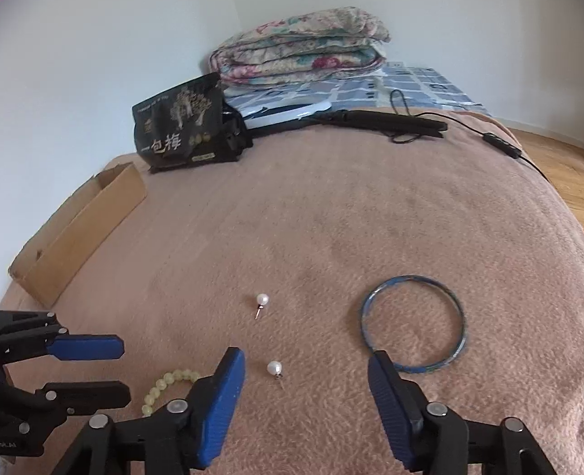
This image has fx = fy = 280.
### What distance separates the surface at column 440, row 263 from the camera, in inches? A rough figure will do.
about 7 inches

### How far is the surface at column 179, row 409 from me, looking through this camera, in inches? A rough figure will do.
about 3 inches

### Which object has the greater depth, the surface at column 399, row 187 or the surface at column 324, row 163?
the surface at column 324, row 163

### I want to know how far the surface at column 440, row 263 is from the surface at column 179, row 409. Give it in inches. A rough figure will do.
about 8 inches

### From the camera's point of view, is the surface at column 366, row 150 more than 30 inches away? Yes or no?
no

